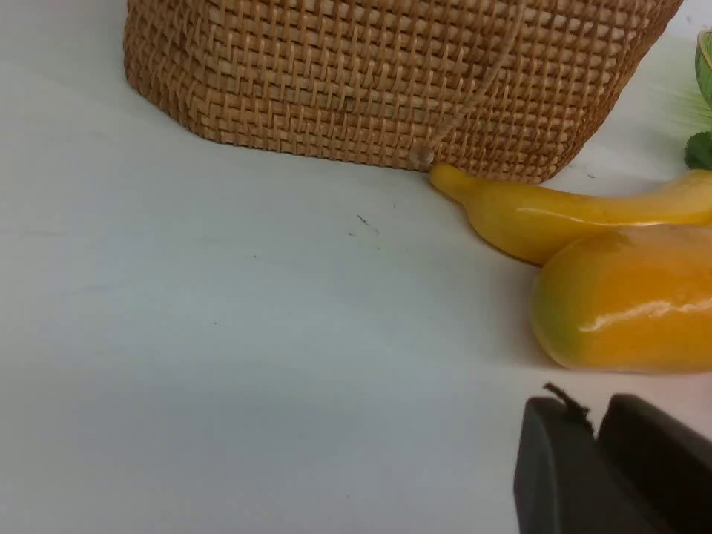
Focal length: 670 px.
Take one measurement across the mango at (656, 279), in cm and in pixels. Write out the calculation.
True span ≈ 6.2 cm
Opposite edges: (656, 225), (656, 371)
Span in pixels = 371 − 225 = 146 px
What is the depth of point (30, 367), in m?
0.211
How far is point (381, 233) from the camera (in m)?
0.313
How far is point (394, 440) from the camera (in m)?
0.235
